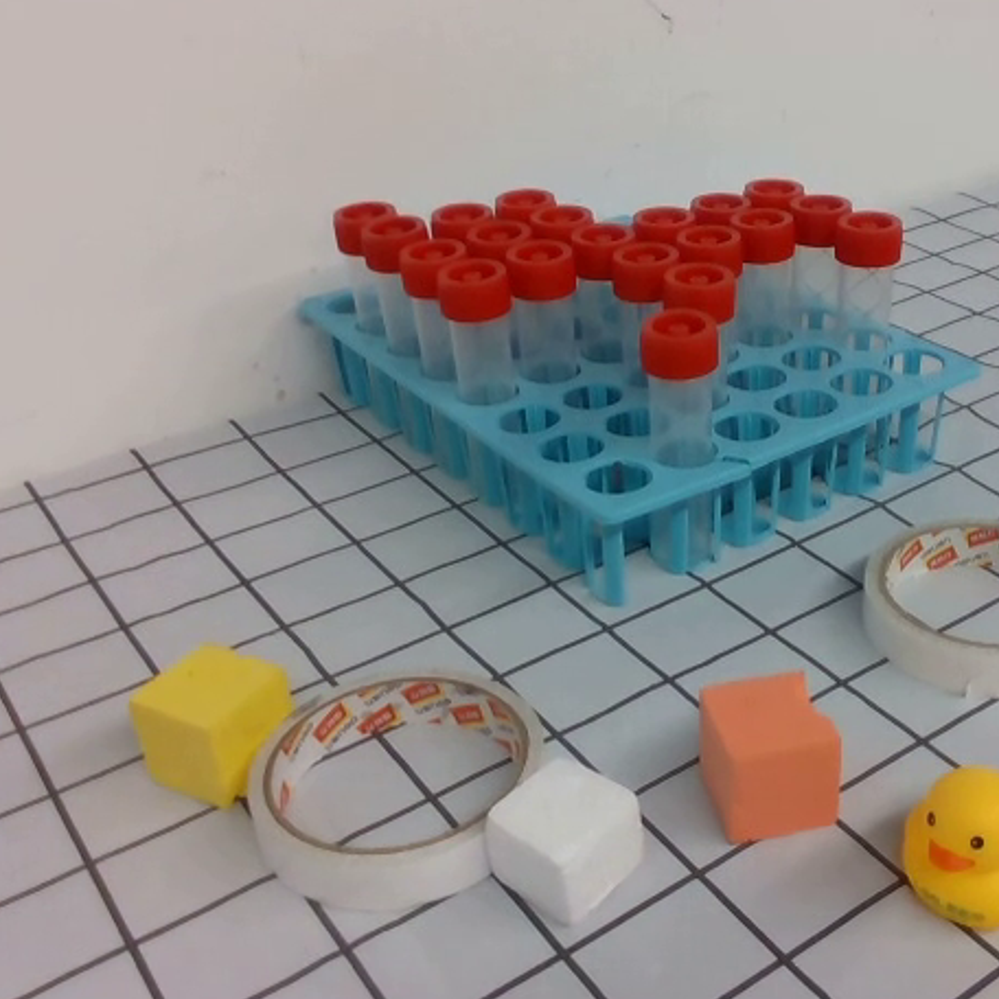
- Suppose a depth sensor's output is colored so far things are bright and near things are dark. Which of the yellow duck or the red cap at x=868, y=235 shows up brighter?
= the red cap
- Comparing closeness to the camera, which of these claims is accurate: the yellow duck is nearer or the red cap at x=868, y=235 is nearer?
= the yellow duck is nearer
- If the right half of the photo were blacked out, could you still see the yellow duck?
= no
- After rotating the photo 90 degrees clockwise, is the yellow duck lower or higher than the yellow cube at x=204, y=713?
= lower
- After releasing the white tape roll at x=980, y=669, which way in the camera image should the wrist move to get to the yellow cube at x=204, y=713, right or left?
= left
